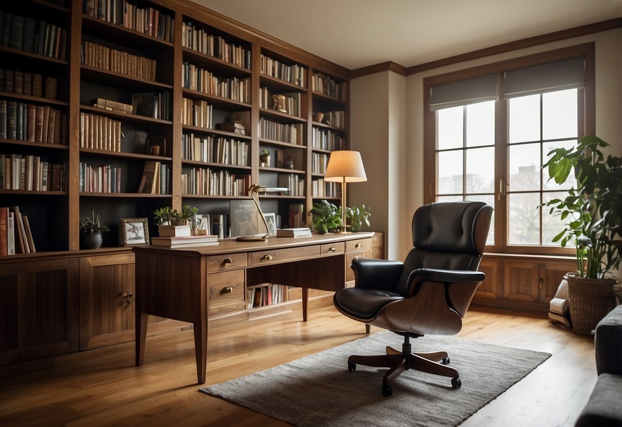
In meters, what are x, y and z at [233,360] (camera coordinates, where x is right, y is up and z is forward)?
(-0.49, -0.93, 2.98)

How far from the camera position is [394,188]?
5.08 m

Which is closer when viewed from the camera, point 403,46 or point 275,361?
point 275,361

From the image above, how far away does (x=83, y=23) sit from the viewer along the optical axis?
313cm

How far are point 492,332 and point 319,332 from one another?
1343mm

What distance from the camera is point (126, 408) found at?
7.30ft

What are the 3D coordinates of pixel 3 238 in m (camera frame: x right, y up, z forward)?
(-1.75, -0.14, 2.69)

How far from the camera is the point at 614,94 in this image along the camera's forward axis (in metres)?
4.01

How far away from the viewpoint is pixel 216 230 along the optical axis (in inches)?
158

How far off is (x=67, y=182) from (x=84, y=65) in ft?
2.52

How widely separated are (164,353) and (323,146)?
2.80 meters

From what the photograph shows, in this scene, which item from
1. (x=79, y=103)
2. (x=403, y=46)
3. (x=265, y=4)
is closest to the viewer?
(x=79, y=103)

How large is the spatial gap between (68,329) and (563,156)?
3798 mm

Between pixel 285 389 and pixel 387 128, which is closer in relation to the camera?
pixel 285 389

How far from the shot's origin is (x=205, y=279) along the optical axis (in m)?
2.51

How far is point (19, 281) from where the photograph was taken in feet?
8.78

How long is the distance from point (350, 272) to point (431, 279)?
57.7 inches

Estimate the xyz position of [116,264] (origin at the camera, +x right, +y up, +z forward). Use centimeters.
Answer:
(-129, -34, 312)

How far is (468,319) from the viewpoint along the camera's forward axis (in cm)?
414

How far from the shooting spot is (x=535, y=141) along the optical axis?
4469mm

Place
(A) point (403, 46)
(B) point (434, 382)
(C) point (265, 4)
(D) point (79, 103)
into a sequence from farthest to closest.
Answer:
(A) point (403, 46), (C) point (265, 4), (D) point (79, 103), (B) point (434, 382)

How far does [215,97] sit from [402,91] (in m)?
2.33

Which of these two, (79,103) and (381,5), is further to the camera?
(381,5)
